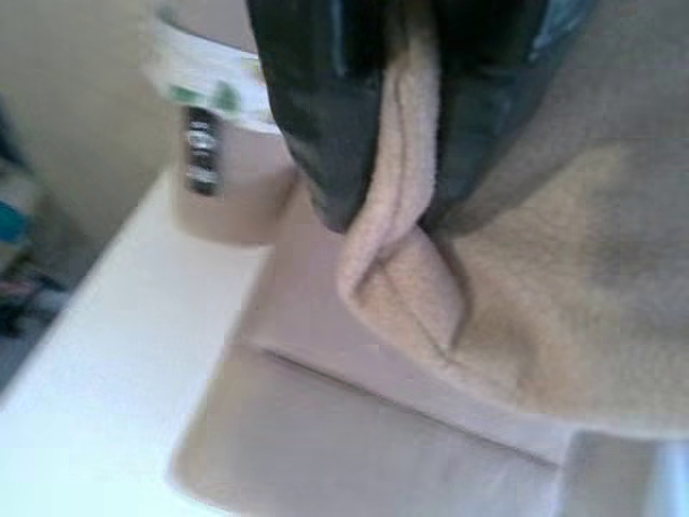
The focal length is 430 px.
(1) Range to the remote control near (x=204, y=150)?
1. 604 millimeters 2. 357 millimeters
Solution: 1
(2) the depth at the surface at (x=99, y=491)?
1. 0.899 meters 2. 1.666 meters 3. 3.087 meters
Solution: 1
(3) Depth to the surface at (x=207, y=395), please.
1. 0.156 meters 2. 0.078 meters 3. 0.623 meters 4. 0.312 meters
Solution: 3
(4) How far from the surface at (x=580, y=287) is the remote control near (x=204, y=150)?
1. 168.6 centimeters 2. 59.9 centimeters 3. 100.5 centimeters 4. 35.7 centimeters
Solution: 2
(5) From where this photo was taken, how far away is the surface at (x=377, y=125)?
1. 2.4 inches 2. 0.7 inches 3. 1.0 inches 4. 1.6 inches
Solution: 1
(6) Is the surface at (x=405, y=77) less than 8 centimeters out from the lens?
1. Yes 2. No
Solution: 1
